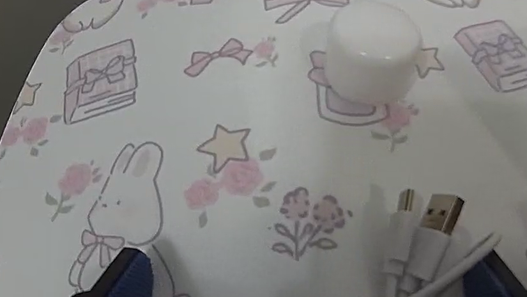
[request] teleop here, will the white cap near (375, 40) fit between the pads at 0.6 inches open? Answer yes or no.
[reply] no
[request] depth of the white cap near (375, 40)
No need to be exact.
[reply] Roughly 5 inches.
